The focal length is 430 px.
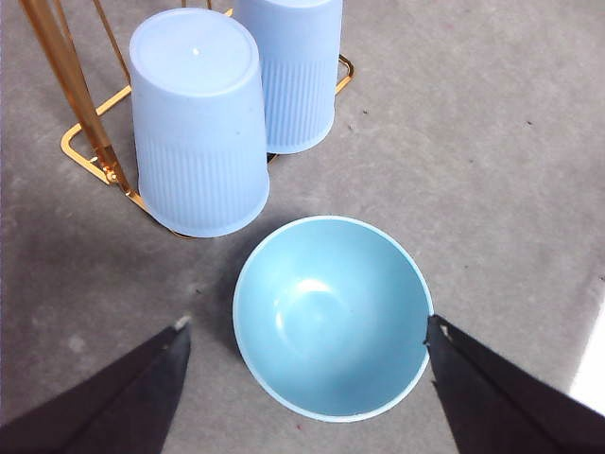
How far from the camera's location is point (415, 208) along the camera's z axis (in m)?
0.362

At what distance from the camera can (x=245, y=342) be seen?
0.244 meters

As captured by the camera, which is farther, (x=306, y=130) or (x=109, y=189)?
(x=109, y=189)

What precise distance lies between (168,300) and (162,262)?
0.028 metres

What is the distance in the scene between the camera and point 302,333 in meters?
0.296

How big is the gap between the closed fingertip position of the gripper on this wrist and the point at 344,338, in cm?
18.3

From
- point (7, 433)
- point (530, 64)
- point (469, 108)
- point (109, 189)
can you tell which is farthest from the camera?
point (530, 64)

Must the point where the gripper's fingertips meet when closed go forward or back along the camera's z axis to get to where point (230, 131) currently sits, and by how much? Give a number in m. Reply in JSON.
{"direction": "forward", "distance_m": 0.083}

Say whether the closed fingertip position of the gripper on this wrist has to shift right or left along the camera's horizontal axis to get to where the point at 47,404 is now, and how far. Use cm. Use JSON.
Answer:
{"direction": "left", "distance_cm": 5.0}

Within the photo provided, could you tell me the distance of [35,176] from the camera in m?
0.317

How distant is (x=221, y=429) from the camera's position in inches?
10.67

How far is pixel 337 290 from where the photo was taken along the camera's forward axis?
1.011 feet

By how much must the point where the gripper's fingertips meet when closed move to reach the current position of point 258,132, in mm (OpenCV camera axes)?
(-28, -80, 103)

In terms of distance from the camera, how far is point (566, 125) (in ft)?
1.414

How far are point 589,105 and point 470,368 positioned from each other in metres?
0.466

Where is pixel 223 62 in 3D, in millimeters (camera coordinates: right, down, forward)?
(-39, -74, 195)

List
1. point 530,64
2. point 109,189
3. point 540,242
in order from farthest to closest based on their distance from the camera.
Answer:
1. point 530,64
2. point 540,242
3. point 109,189

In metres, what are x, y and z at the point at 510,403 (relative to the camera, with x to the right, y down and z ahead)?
(0.037, 0.032, 0.079)

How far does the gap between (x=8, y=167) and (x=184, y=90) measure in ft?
0.699

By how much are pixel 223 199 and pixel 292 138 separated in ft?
0.265

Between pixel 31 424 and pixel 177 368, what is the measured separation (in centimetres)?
4.0

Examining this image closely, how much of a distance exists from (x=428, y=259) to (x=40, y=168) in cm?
30.4

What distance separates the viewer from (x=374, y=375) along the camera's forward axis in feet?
0.892

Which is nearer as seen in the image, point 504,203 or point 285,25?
point 285,25

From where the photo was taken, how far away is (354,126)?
38.7 centimetres

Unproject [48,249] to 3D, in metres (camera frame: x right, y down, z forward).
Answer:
(-0.180, 0.015, 0.297)
